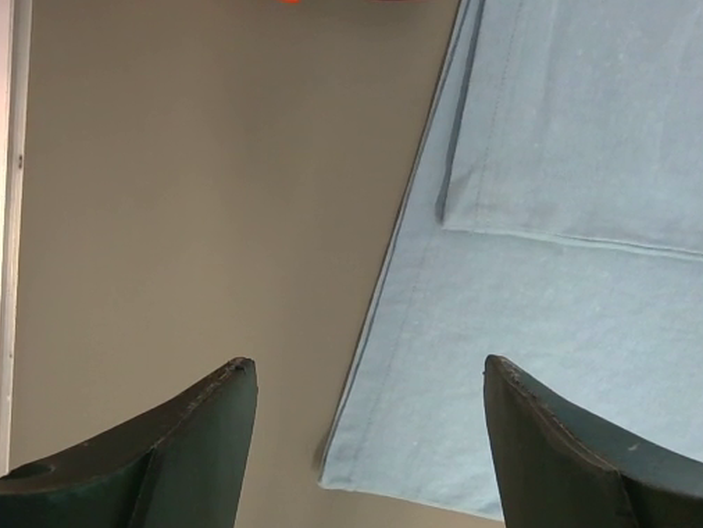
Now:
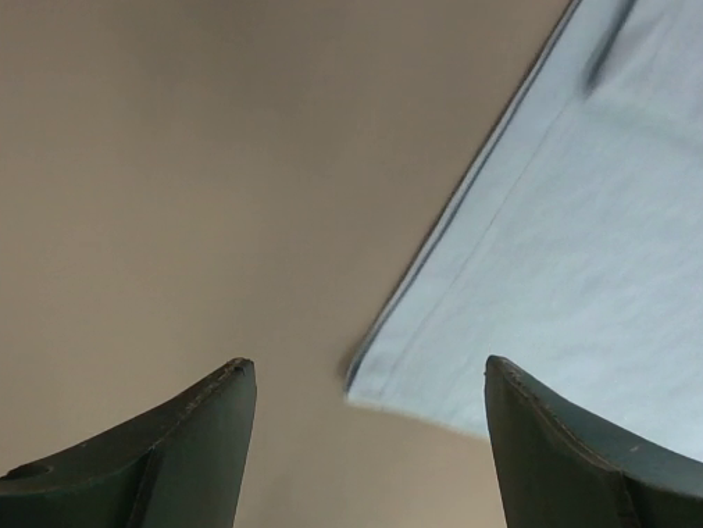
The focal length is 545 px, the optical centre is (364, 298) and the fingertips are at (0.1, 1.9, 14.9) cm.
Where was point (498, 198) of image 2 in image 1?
[401, 308]
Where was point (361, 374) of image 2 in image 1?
[329, 464]
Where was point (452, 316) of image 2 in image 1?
[393, 406]
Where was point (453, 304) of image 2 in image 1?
[392, 397]
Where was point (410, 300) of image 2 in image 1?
[356, 397]
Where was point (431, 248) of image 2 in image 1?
[361, 353]
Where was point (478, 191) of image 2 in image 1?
[385, 305]
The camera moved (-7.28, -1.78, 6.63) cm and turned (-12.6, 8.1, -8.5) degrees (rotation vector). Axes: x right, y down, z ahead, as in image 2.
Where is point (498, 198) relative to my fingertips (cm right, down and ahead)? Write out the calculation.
In image 1: (401, 308)
Lens distortion: small
Without the rotation = (401, 308) rotated by (12.6, -8.1, 8.5) degrees = (331, 187)
Parallax in x = 331 - 498 = -167 px
Pixels from centre = 331 - 364 = -33 px
Depth = (focal length * move right - pixels from centre * move ahead) / parallax = (545 * (-7.28) - (-33) * 6.63) / (-167) = (-3967.6 - (-218.79)) / (-167) = -3748.81 / (-167) = 22.4 cm
Right of the camera = (x - centre x) * depth / focal length = (498 - 364) * 22.4 / 545 = 5.5 cm
Down from the camera = (y - centre y) * depth / focal length = (198 - 298) * 22.4 / 545 = -4.1 cm
From the fingertips = (right, down, depth) - fingertips = (5.5, -4.1, 22.4) - (0.1, 1.9, 14.9) = (5.4, -6.0, 7.5) cm
Between the fingers? no
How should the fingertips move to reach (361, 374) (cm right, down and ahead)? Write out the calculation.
In image 1: (329, 464)
Lens distortion: small
Without the rotation = (329, 464) rotated by (12.6, -8.1, 8.5) degrees = (238, 329)
Parallax in x = 238 - 361 = -123 px
Pixels from centre = 238 - 364 = -126 px
Depth = (focal length * move right - pixels from centre * move ahead) / parallax = (545 * (-7.28) - (-126) * 6.63) / (-123) = (-3967.6 - (-835.38)) / (-123) = -3132.22 / (-123) = 25.5 cm
Right of the camera = (x - centre x) * depth / focal length = (361 - 364) * 25.5 / 545 = -0.1 cm
Down from the camera = (y - centre y) * depth / focal length = (374 - 298) * 25.5 / 545 = 3.6 cm
From the fingertips = (right, down, depth) - fingertips = (-0.1, 3.6, 25.5) - (0.1, 1.9, 14.9) = (-0.2, 1.7, 10.6) cm
Between the fingers? no
